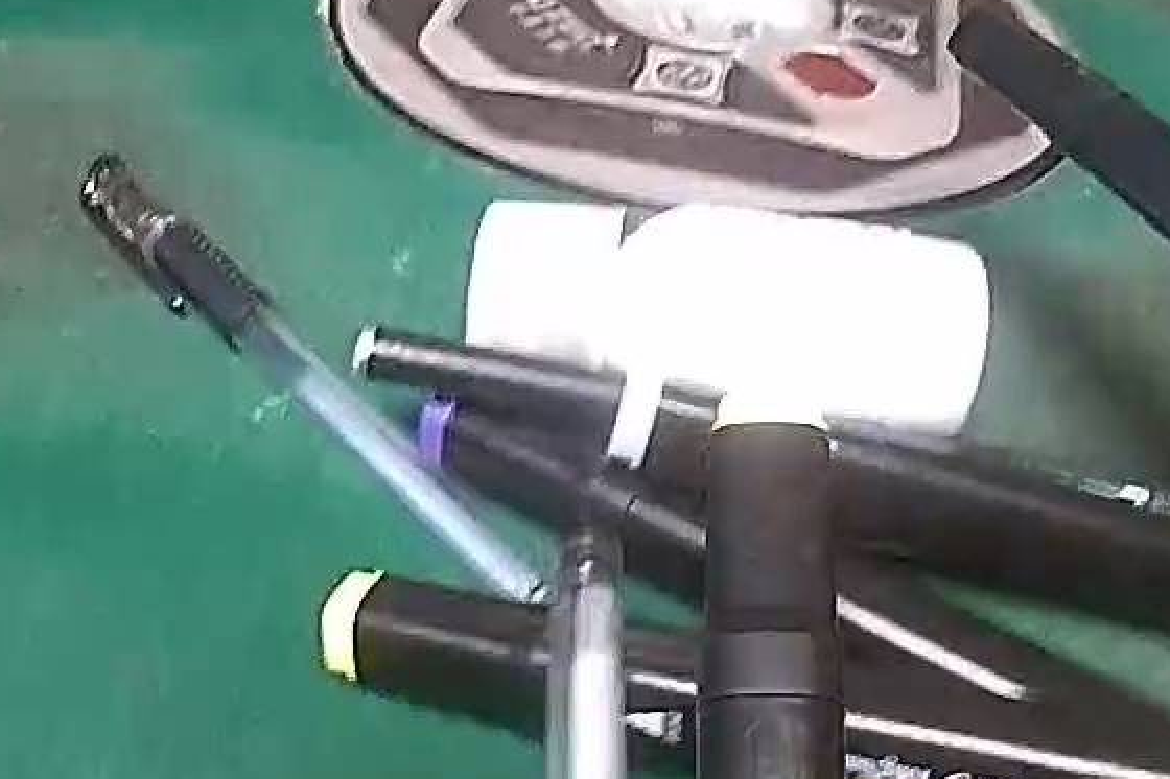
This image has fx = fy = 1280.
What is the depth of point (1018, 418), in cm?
22.8
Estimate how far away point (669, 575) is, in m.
0.18
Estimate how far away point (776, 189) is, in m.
0.26
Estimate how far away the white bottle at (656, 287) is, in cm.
19.6
